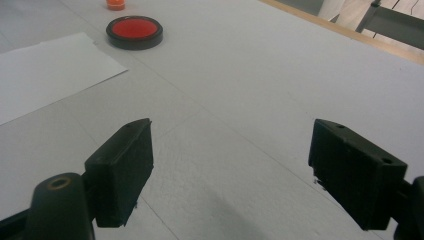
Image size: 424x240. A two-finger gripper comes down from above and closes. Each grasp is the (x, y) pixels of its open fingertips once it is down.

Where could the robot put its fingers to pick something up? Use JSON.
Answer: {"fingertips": [[98, 37], [170, 33]]}

